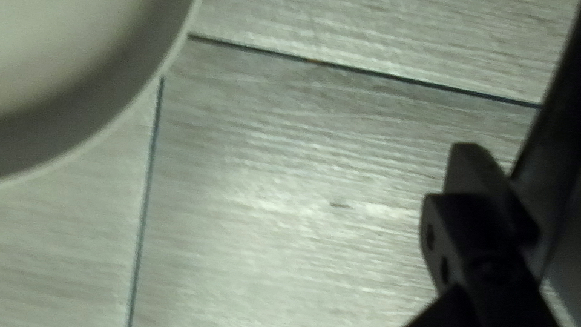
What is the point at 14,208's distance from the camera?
28.9 centimetres

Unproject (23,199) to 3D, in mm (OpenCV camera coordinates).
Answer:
(-120, 16, 287)

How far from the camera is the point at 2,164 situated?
25.7cm

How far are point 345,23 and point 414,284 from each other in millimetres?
140

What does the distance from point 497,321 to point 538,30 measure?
18.5 centimetres

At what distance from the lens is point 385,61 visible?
0.265m

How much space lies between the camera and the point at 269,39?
25.8 cm

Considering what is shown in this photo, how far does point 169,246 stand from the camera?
305 mm

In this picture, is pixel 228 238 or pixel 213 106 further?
pixel 228 238

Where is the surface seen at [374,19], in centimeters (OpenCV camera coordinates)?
(3.2, -5.5, 25.6)

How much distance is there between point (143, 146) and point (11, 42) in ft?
0.218

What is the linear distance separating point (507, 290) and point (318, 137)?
0.562 ft

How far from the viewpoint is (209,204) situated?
0.967ft

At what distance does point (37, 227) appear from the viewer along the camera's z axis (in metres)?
0.296

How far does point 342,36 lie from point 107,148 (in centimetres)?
10.9

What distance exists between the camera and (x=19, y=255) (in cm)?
30.3

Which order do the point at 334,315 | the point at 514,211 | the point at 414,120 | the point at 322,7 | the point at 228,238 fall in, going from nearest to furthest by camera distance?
the point at 514,211 < the point at 322,7 < the point at 414,120 < the point at 228,238 < the point at 334,315

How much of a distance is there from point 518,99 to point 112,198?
18.0 cm

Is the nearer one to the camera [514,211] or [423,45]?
[514,211]

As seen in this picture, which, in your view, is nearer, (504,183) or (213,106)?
(504,183)

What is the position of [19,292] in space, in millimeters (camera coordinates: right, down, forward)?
(-134, 64, 315)

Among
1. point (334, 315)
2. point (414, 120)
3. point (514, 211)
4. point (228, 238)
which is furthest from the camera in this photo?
point (334, 315)

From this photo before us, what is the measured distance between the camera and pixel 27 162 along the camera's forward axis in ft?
0.831
